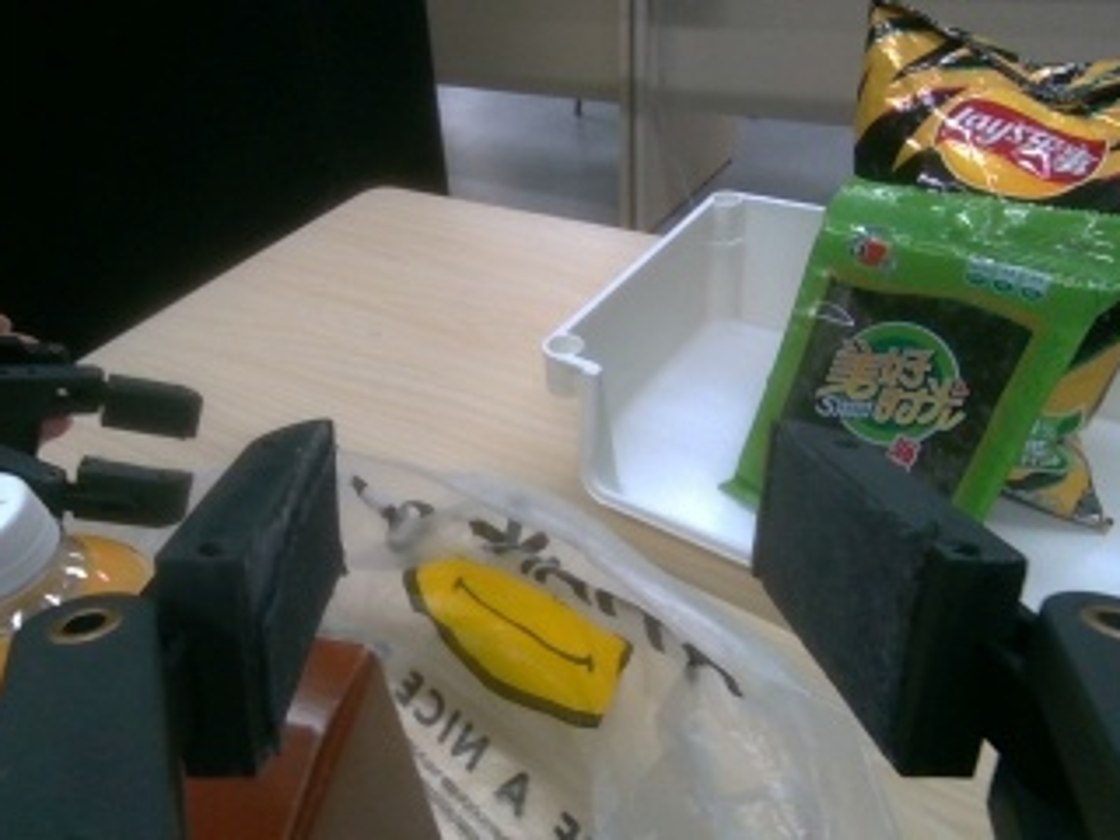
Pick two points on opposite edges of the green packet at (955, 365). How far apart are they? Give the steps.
Real size ≈ 10.0 cm
Endpoints: (794, 305), (1044, 398)
Apparent size = √((1044 − 794)² + (398 − 305)²) = 267 px
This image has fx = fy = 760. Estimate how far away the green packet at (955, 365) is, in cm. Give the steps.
Depth = focal length × real size / apparent size = 760 × 10.0 / 267 = 28.5 cm
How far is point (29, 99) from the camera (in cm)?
117.5
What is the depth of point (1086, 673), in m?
0.058
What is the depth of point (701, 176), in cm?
201.6
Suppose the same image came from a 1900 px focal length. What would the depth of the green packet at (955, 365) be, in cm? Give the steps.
Depth = focal length × real size / apparent size = 1900 × 10.0 / 267 = 71.2 cm
